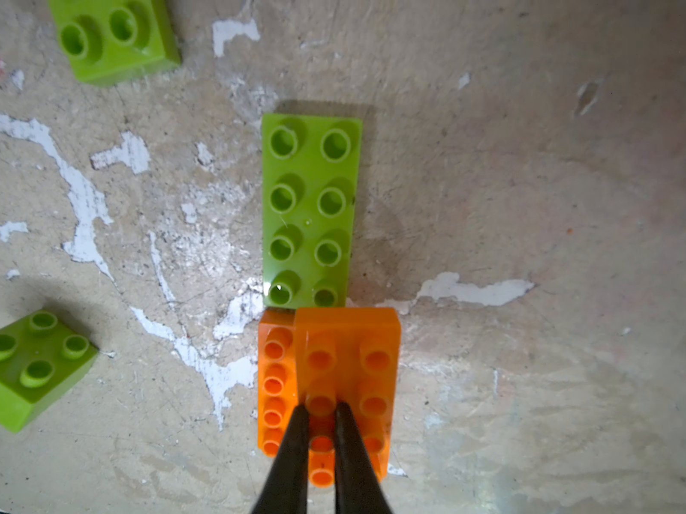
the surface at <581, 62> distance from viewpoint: 9.4 cm.
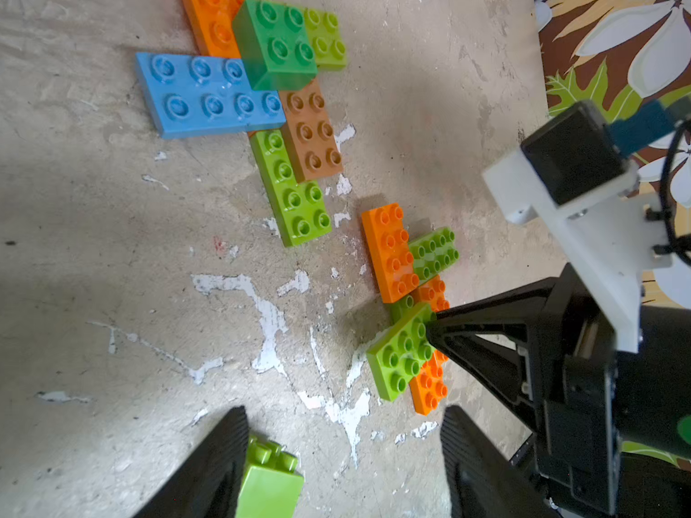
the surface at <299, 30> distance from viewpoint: 15.7 cm.
